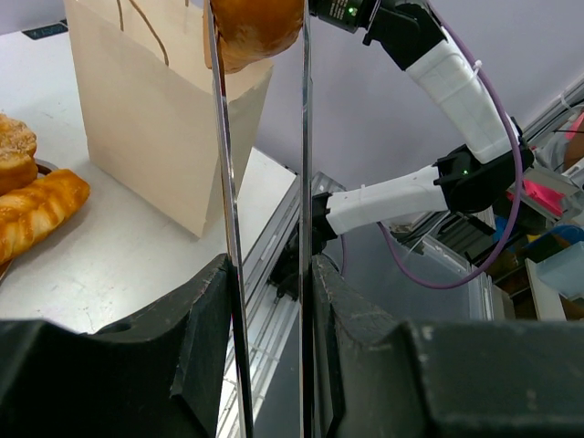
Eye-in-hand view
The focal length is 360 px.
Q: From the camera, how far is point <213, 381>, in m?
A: 0.107 m
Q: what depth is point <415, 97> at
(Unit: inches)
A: 29.8 in
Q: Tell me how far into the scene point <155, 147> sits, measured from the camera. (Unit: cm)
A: 54.5 cm
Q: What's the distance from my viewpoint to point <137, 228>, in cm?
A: 62.5 cm
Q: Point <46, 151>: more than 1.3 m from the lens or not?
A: No
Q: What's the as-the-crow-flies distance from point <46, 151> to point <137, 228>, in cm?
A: 21.9 cm
